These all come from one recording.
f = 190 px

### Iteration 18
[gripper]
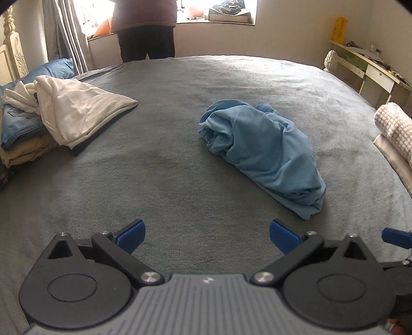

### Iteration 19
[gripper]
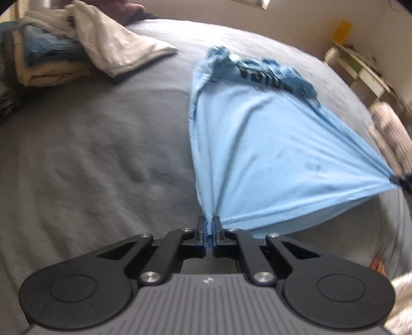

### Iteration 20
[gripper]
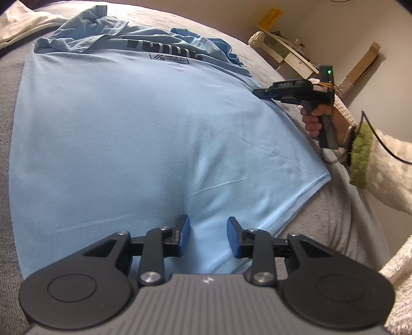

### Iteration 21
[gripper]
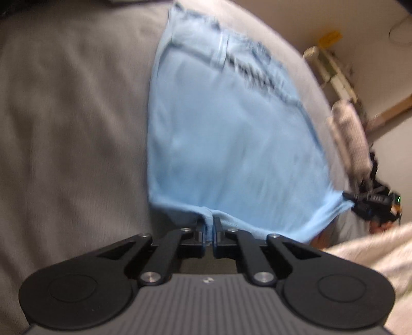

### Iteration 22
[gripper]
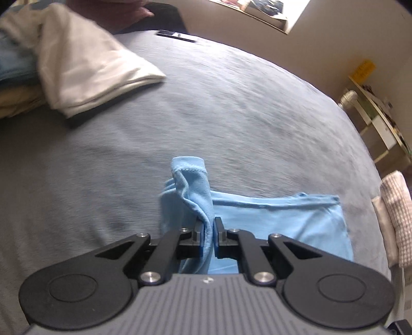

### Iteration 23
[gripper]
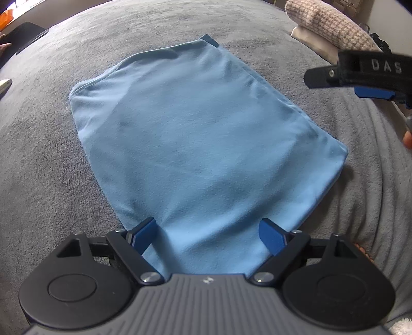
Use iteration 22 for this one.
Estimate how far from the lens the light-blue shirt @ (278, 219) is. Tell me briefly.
Approximately 0.273 m.
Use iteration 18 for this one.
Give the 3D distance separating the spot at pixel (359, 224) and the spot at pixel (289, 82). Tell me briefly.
That's roughly 0.538 m.
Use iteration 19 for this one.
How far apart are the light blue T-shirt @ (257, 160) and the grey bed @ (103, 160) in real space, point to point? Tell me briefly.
Approximately 0.209 m.
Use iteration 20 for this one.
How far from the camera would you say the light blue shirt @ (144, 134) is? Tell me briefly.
I'd say 0.172 m.
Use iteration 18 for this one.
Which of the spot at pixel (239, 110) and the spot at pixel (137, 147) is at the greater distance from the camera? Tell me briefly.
Probably the spot at pixel (137, 147).
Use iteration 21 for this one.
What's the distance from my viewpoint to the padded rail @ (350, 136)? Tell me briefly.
Maybe 0.586 m.
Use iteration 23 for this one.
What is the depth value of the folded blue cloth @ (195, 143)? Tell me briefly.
About 0.170 m from the camera.
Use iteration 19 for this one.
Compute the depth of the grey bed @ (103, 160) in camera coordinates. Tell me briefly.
Approximately 0.228 m.
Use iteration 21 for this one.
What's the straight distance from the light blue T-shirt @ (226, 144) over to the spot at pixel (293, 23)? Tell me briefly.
~1.865 m
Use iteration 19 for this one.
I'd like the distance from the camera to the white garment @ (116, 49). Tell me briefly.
Close to 0.309 m.
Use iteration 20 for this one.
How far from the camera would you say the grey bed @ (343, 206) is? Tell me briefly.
It's roughly 0.336 m from the lens.
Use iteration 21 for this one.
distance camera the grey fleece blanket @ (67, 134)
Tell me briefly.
That's 0.149 m.
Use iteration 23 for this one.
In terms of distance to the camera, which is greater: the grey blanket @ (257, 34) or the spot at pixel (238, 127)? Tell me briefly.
The grey blanket @ (257, 34) is the more distant one.
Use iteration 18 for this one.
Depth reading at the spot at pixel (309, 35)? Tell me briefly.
I'd say 1.094 m.
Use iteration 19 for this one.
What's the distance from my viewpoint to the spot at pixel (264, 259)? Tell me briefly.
0.071 m, roughly.
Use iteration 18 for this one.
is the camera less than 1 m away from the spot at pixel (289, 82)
Yes
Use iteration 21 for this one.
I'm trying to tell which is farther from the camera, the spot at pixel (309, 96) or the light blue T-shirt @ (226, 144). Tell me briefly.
I think the spot at pixel (309, 96).
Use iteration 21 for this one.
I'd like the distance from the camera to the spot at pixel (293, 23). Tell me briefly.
1.238 m from the camera.
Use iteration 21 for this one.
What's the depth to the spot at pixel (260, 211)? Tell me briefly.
It's 0.266 m away.
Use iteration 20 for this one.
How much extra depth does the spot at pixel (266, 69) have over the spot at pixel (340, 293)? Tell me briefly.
I'd say 0.669 m.
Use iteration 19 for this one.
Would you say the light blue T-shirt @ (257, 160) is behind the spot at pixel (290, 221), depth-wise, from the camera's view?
Yes
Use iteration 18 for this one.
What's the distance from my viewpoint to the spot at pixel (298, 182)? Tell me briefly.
The depth is 0.235 m.
